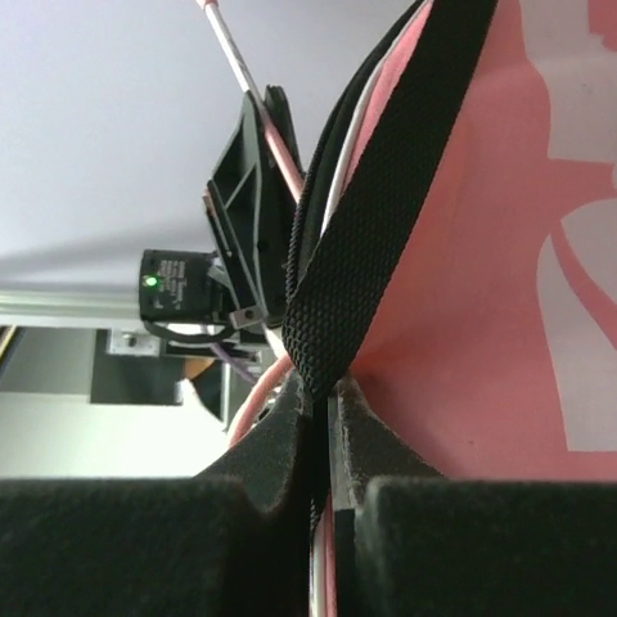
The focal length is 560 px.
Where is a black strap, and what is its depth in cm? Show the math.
Location: (360, 247)
Opposite edges: (352, 176), (421, 207)
Size in pixels = √((421 − 352)² + (207 − 176)²) = 76 px
Physical size ≈ 1.9 cm
Distance from the camera = focal length × physical size / size in pixels = 560 × 1.9 / 76 = 14.0 cm
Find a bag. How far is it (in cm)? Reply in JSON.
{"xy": [576, 288], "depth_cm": 19.7}
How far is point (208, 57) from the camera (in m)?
0.688
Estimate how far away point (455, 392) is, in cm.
16.6
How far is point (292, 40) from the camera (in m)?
0.680
